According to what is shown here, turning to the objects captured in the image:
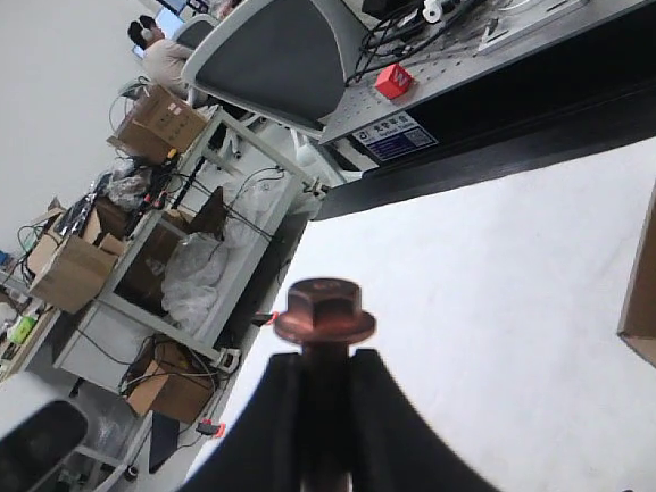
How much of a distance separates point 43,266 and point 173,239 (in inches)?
23.38

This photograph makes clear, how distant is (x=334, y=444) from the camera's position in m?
0.11

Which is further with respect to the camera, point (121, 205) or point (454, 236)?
point (121, 205)

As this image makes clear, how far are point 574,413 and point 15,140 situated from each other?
3827mm

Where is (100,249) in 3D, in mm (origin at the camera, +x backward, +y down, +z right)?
(-2143, 12, -874)

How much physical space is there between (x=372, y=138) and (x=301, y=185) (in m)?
1.76

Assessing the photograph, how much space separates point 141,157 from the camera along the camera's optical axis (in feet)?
7.72

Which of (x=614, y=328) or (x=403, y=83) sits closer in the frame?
(x=614, y=328)

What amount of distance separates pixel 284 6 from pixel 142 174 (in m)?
1.41

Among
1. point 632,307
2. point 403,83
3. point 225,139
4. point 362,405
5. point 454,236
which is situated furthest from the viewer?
point 225,139

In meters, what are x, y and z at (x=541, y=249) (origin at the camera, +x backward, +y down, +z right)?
(-0.469, 0.003, 0.178)

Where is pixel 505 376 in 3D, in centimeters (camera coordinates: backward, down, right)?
(-42.8, 9.8, 13.4)

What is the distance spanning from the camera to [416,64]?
72.8cm

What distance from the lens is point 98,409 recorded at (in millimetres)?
2676

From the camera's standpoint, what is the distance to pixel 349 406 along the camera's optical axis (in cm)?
10.2

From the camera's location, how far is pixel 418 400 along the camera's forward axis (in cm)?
48.1

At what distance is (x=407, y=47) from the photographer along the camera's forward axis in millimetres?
764

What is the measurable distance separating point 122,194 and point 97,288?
393 millimetres

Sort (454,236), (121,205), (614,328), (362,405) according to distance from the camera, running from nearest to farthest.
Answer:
(362,405) < (614,328) < (454,236) < (121,205)

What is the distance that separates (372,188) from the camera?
0.76 meters

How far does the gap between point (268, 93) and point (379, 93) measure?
1.943 ft

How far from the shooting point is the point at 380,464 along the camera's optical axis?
0.258 ft

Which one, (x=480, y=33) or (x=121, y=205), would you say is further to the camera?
(x=121, y=205)
